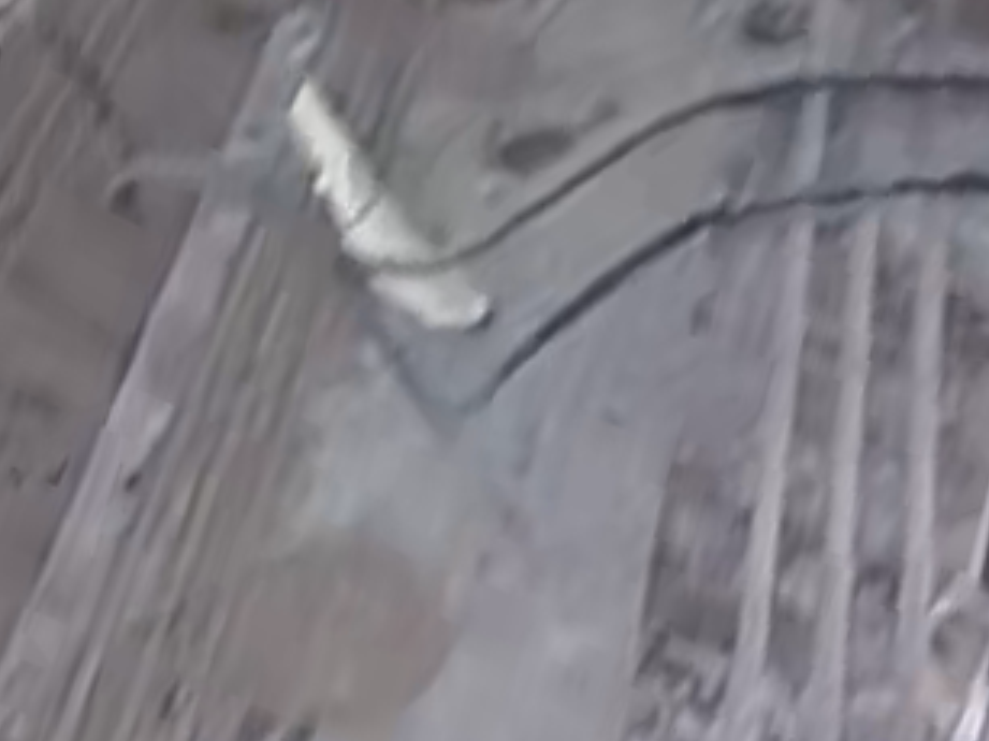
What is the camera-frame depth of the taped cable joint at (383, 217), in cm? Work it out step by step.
Opposite edges: (293, 93), (479, 327)
Actual size parallel to the image plane ~ 18.9 cm
Size in the image = sqrt((479 - 293)**2 + (327 - 93)**2) = 299 px
Focal length ~ 1890 px
Distance = focal length * actual size / size in the image = 1890 * 18.9 / 299 = 119.5 cm
